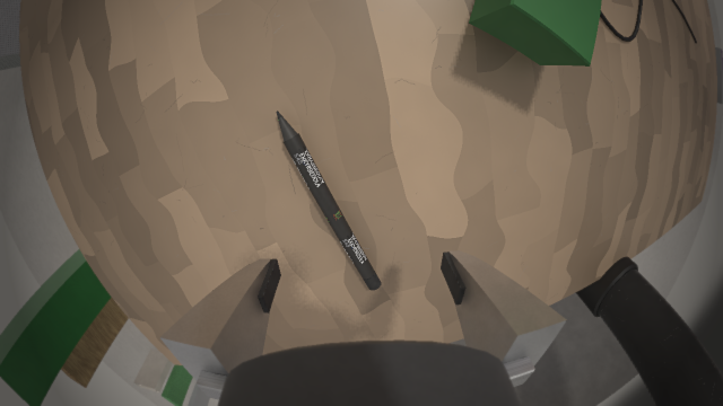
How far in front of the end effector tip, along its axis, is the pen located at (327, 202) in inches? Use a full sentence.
To be level with the pen located at (327, 202), the gripper must still advance 1.8 in.
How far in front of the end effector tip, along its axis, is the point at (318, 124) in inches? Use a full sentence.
To be level with the point at (318, 124), the gripper must still advance 2.2 in.
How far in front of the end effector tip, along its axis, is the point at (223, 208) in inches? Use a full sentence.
To be level with the point at (223, 208), the gripper must still advance 2.2 in.
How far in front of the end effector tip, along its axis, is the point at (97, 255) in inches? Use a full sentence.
To be level with the point at (97, 255), the gripper must still advance 2.1 in.
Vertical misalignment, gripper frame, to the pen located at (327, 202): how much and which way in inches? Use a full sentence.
In the wrist view, the vertical jog that puts the tool tip in line with the pen located at (327, 202) is 0.4 in up.
